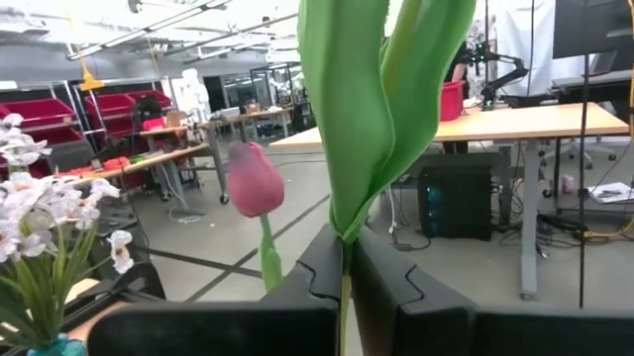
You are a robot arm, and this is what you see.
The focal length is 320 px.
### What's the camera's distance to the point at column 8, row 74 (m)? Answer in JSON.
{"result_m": 3.562}

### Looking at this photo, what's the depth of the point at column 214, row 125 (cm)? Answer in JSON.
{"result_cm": 364.1}

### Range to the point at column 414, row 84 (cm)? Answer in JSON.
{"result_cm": 8.6}

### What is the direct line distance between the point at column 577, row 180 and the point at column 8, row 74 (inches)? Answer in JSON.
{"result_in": 231.0}

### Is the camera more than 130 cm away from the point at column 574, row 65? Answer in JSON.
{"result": true}

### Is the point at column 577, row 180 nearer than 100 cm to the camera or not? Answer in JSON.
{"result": false}

